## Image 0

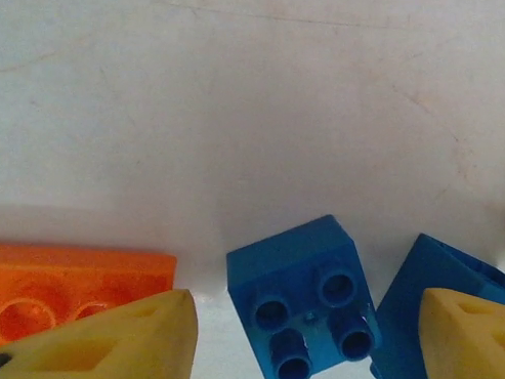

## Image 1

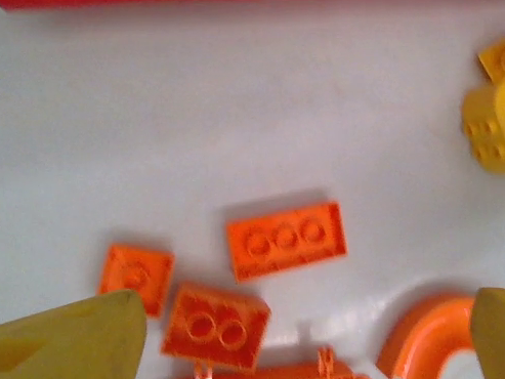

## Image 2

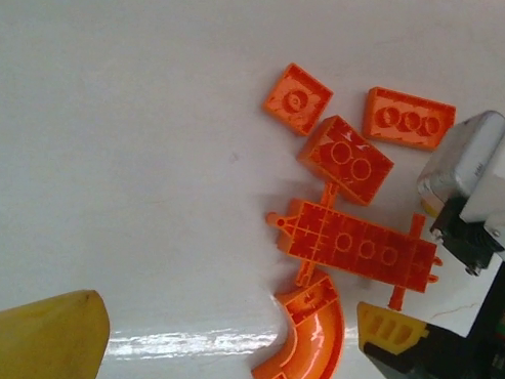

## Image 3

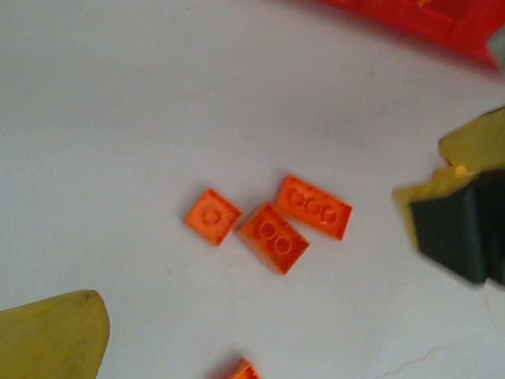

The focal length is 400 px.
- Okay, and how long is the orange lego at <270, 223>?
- About 5.0 centimeters.
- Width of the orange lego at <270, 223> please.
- About 3.4 centimeters.
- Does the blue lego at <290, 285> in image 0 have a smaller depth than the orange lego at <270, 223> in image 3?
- Yes.
